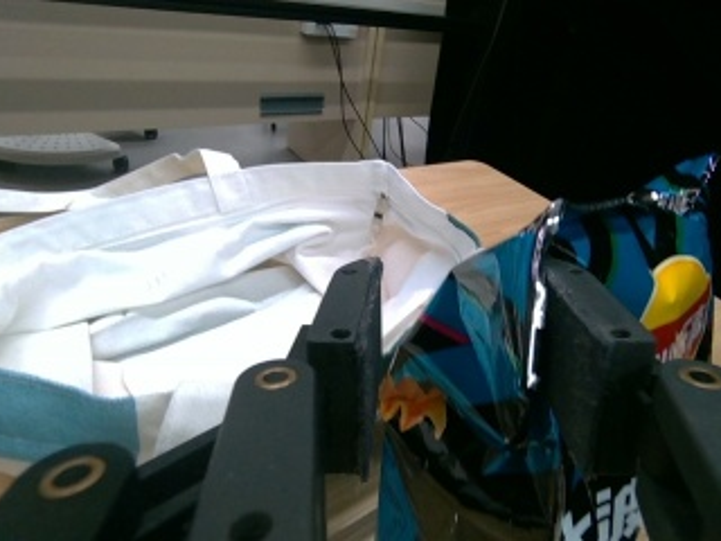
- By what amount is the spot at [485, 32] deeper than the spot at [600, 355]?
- 1.28 m
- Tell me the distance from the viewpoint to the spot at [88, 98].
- 1.31 m
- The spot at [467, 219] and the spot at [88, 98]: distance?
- 1.17 m
